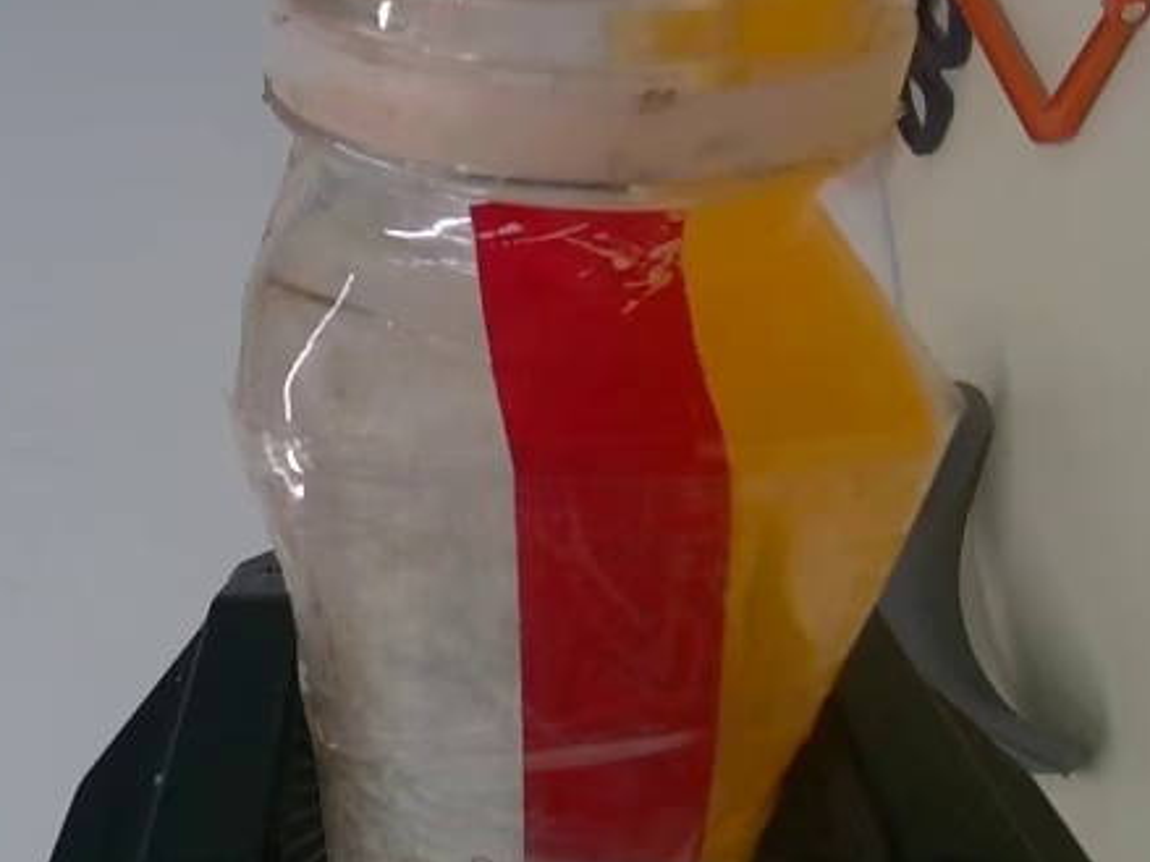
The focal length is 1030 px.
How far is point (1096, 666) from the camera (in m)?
0.372
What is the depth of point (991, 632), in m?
0.445
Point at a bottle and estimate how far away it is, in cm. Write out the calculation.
Location: (658, 525)
Edge pixels: (250, 471), (931, 471)
Size in pixels = 931 − 250 = 681 px
Physical size ≈ 3.9 cm
Depth = focal length × physical size ÷ size in pixels = 1030 × 3.9 ÷ 681 = 5.9 cm
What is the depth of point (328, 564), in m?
0.061
